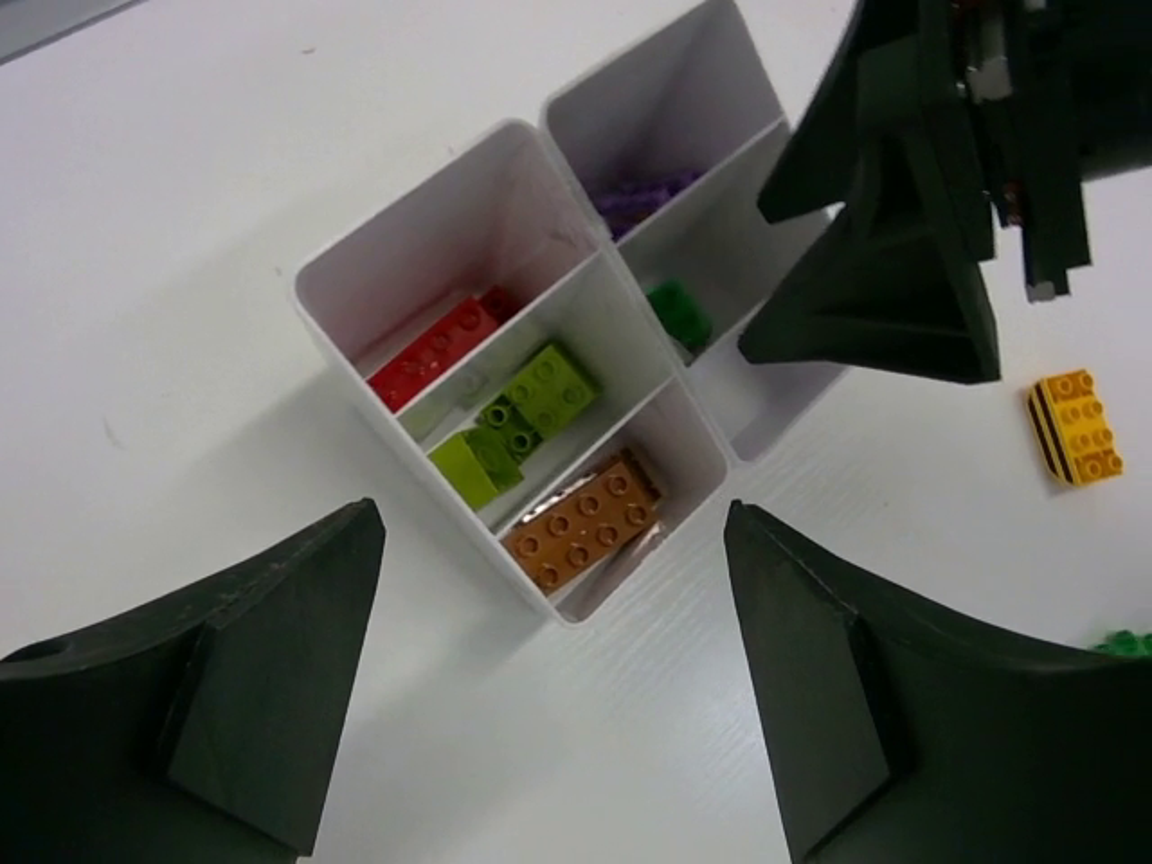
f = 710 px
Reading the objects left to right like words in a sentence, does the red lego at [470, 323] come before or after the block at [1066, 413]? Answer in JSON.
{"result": "before"}
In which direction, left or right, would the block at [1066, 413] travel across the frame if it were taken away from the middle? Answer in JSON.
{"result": "right"}
